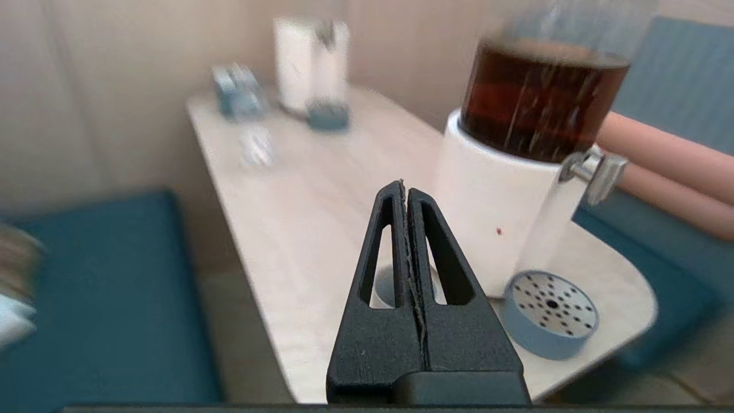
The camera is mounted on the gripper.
the tap at (597,171) depth from viewpoint: 43.7 centimetres
distance camera to pixel (84,167): 113.7 centimetres
pixel (238,60) depth (from camera): 119.4 centimetres
